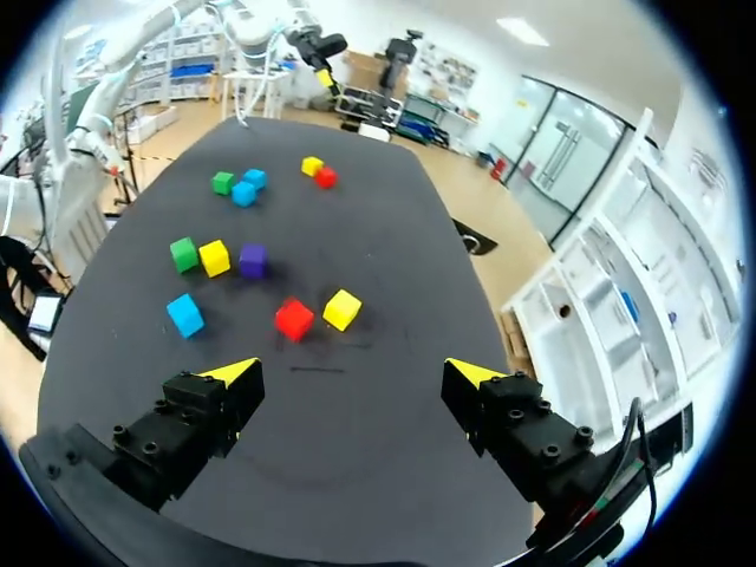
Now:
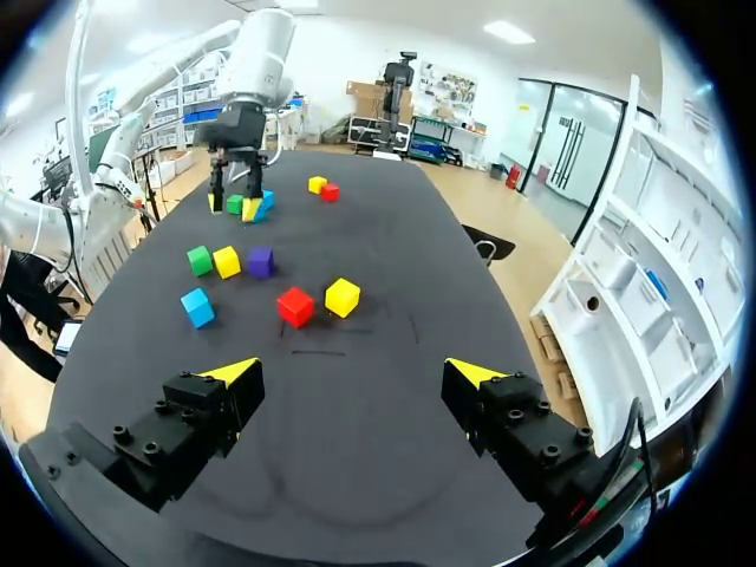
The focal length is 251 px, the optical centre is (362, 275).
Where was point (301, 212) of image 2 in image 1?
[294, 197]
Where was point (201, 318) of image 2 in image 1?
[190, 327]
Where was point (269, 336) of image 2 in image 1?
[266, 348]
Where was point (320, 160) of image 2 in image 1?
[314, 135]
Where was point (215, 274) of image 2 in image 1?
[202, 272]
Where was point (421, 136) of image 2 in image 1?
[411, 114]
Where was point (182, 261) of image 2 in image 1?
[164, 253]
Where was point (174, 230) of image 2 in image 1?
[155, 209]
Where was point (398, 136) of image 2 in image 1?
[389, 112]
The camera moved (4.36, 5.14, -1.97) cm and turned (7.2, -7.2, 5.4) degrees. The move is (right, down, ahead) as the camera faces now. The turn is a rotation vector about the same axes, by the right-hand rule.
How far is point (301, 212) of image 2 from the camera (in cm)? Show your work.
Same point in image 1: (294, 197)
Lens distortion: small
Without the rotation = (294, 197) rotated by (-7.2, 7.2, -5.4) degrees = (323, 237)
Shift in y = 237 − 212 = 25 px
Pixels from centre = 237 − 275 = -38 px
Depth = (focal length × move down − pixels from centre × move ahead) ÷ shift = (251 × 5.14 − (-38) × (-1.97)) ÷ 25 = (1290.14 − 74.86) ÷ 25 = 1215.28 ÷ 25 = 48.6 cm
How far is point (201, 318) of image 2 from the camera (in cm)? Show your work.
Same point in image 1: (190, 327)
Lens distortion: too large to triangulate
Estimated depth ≈ 25.1 cm
